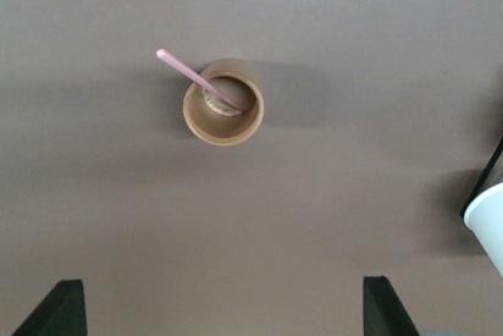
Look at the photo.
<question>In this image, how far are the gripper's fingertips from the pale pink chopstick at (195,77)? Answer in centimeters.</question>
<answer>Approximately 31.0 cm</answer>
